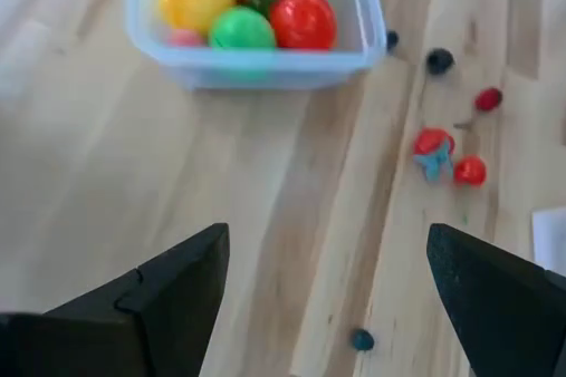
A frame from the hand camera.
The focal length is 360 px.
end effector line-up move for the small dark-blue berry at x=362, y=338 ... right: 2.9 centimetres / down: 13.1 centimetres
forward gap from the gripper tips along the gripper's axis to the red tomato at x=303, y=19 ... 19.7 centimetres
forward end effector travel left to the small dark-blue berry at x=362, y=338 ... 9.8 centimetres
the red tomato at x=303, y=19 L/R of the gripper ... left
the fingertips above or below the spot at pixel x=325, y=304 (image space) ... above
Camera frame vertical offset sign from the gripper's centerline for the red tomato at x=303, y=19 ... up
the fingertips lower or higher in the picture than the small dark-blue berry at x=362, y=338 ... higher
